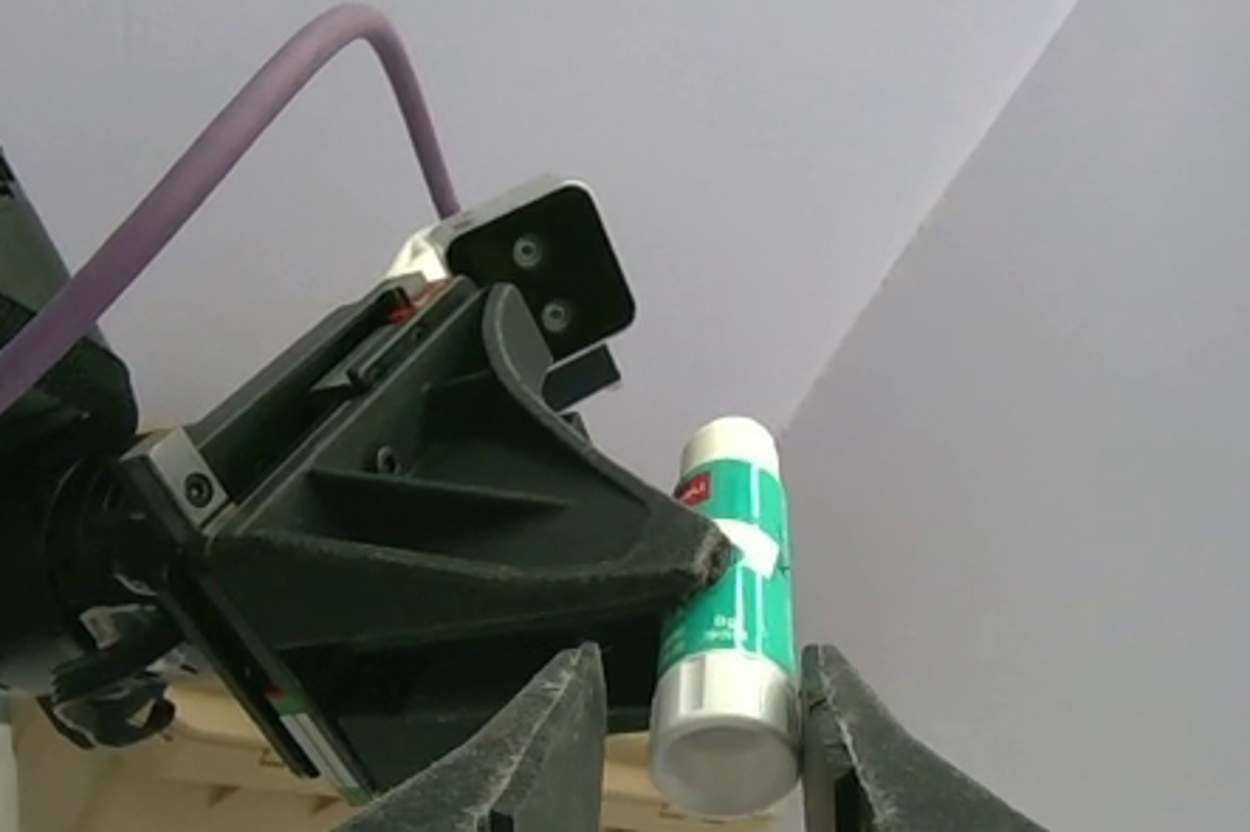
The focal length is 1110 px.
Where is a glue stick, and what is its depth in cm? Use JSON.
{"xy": [732, 590], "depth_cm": 15.7}
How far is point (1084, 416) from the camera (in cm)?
77.3
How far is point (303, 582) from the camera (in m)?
0.175
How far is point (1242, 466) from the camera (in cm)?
69.3
